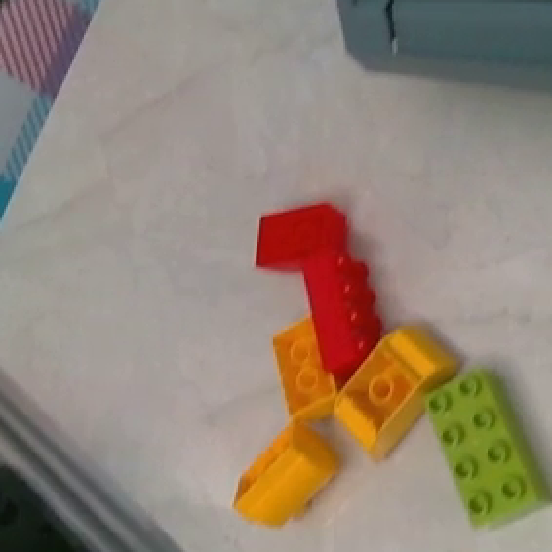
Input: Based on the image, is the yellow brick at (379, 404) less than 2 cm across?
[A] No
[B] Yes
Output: A
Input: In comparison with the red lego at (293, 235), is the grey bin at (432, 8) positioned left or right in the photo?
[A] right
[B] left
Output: A
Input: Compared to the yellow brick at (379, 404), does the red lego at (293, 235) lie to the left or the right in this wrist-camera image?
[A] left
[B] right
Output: A
